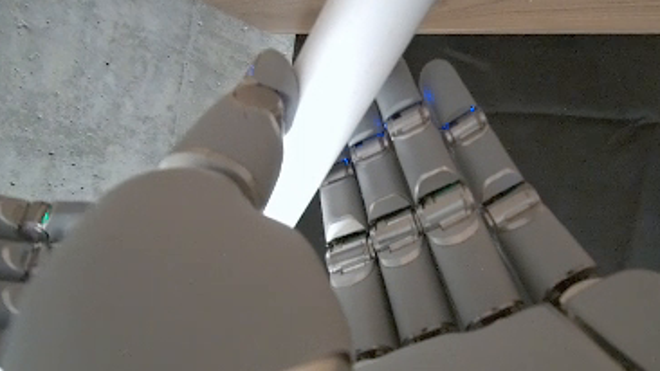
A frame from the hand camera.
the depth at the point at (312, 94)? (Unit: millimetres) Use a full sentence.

The image puts the point at (312, 94) at a depth of 120 millimeters.

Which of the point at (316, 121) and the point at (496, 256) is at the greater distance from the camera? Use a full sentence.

For the point at (316, 121) versus the point at (496, 256), the deeper object is the point at (316, 121).

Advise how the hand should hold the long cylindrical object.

Wrap the fingers and thumb around its sides with a gentle, even grip so it doesn't roll or slip.

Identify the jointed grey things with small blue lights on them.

They are the fingers of a robotic hand.

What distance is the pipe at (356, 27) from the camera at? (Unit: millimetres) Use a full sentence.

Seen from the camera, the pipe at (356, 27) lies at a depth of 110 millimeters.

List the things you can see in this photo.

Grey robotic fingers, a white cylindrical tube, a mottled grey surface, a dark surface and a strip of wood are in view.

